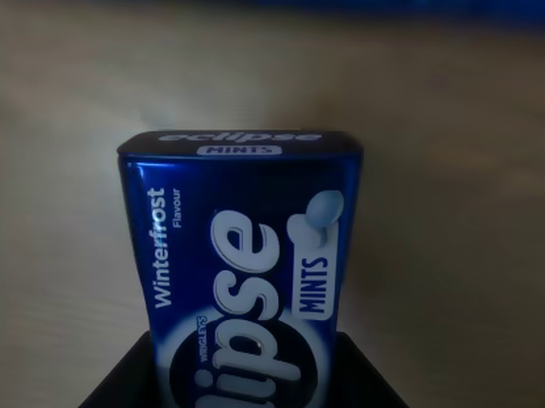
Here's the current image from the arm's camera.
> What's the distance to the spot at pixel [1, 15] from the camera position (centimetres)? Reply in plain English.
In camera coordinates, the spot at pixel [1, 15] has a depth of 18.6 cm.
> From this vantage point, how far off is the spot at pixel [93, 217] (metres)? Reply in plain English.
Measured from the camera, the spot at pixel [93, 217] is 0.195 m away.
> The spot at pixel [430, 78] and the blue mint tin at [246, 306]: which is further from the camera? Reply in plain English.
Checking the spot at pixel [430, 78] against the blue mint tin at [246, 306], the farther from the camera turns out to be the spot at pixel [430, 78].
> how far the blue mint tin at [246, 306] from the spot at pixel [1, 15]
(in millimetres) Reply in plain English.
The distance of the blue mint tin at [246, 306] from the spot at pixel [1, 15] is about 192 mm.
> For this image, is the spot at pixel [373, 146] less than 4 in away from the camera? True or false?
false
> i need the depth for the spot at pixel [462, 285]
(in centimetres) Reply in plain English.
In camera coordinates, the spot at pixel [462, 285] has a depth of 19.9 cm.
